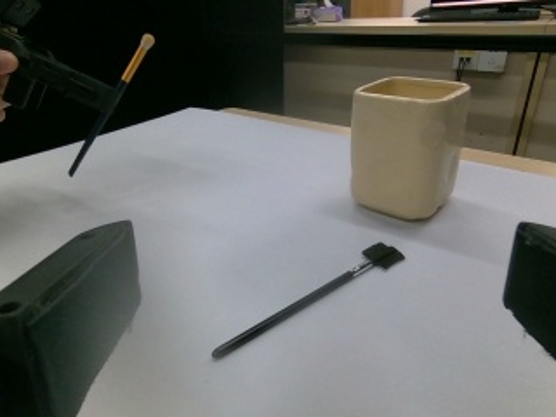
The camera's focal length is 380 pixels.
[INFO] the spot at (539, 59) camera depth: 123.6 cm
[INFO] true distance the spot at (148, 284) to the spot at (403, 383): 19.0 cm
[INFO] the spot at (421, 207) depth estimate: 32.6 cm
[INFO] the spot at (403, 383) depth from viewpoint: 20.0 cm
